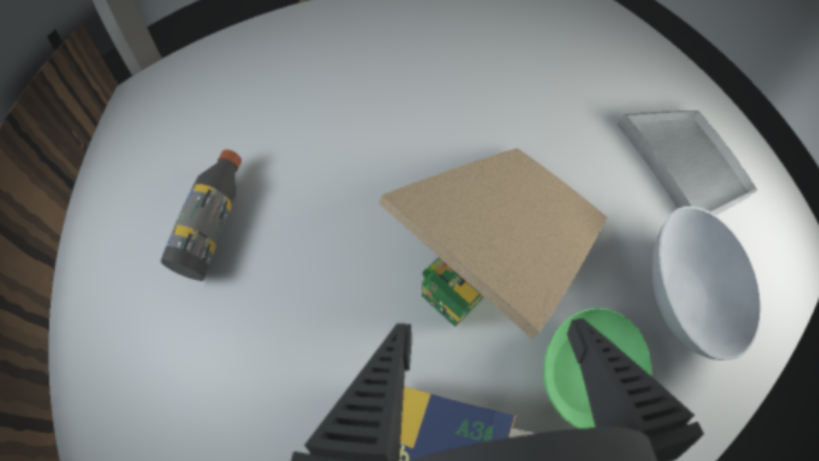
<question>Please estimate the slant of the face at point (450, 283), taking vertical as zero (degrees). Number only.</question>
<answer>89</answer>
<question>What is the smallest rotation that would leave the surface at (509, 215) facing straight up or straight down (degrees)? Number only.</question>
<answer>26</answer>
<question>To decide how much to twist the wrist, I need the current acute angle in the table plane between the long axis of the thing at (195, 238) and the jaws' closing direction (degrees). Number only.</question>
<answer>85</answer>
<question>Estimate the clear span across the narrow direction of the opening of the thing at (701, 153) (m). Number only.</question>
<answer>0.186</answer>
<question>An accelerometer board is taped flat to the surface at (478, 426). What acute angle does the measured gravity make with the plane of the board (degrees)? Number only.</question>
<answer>53</answer>
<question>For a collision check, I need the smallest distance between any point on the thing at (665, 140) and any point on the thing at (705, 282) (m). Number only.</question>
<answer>0.024</answer>
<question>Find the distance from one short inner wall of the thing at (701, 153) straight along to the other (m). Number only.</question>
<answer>0.236</answer>
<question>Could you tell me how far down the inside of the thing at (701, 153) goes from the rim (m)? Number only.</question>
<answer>0.020</answer>
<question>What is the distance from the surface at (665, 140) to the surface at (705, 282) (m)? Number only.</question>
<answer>0.248</answer>
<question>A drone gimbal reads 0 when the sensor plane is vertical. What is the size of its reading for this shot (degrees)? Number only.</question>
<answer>61</answer>
